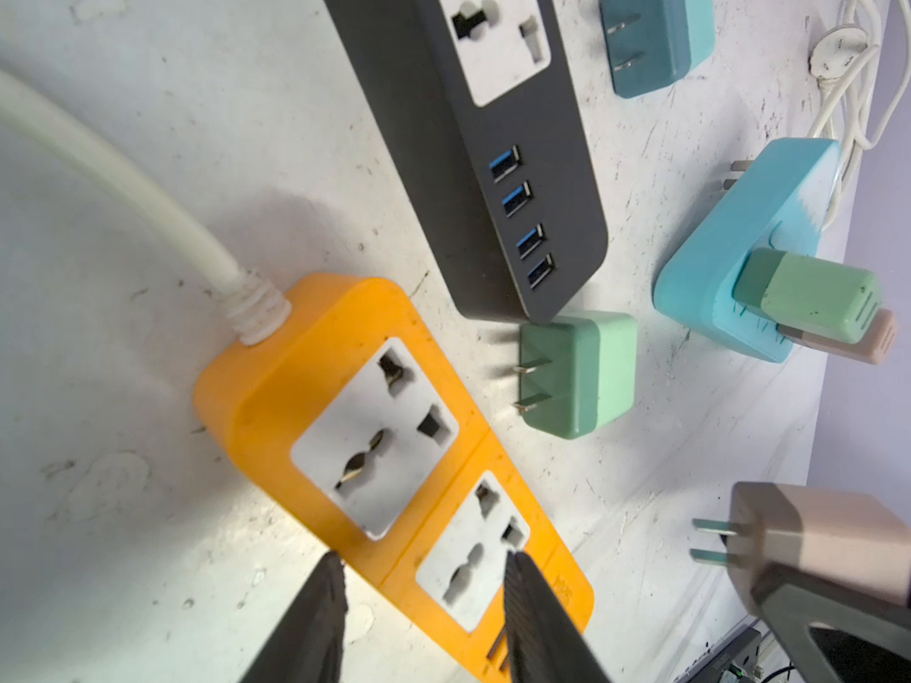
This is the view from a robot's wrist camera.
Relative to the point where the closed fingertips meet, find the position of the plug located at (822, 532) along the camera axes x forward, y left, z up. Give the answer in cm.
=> (5.0, -13.2, -1.1)
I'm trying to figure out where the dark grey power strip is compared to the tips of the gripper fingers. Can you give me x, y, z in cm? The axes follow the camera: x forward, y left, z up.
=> (2.1, -1.8, 9.4)
